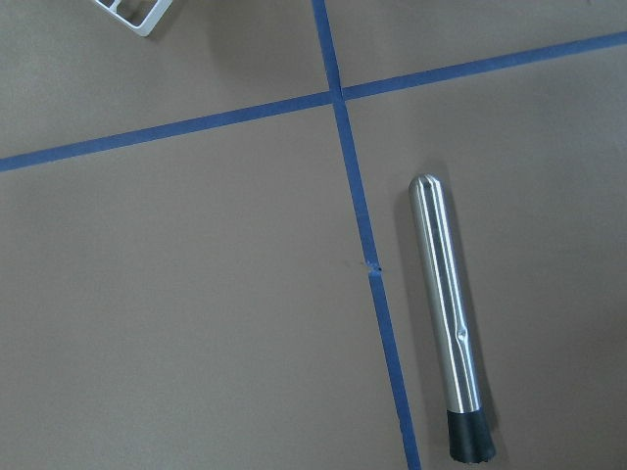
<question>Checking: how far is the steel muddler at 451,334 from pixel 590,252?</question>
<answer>12.8 cm</answer>
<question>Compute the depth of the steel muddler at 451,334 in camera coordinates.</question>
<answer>33.6 cm</answer>
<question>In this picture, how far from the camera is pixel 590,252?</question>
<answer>35.0 cm</answer>
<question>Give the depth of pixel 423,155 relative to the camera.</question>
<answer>35.2 cm</answer>
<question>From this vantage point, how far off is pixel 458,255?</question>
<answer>35.1 cm</answer>
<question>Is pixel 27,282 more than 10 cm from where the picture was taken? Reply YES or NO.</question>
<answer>YES</answer>
